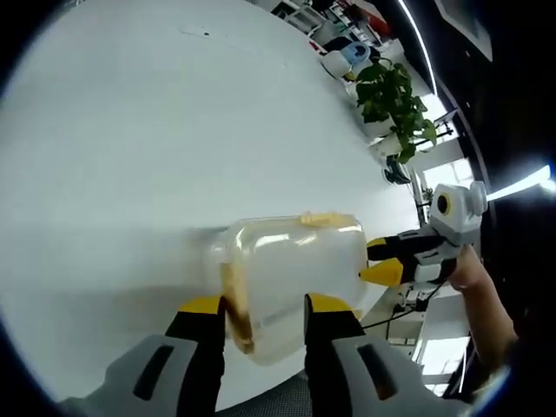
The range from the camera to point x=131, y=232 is 12 centimetres.
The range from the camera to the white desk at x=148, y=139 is 14 centimetres.
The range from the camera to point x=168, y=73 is 16 centimetres.
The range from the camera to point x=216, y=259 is 16 centimetres.
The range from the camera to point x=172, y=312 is 12 centimetres.
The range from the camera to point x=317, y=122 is 34 centimetres.
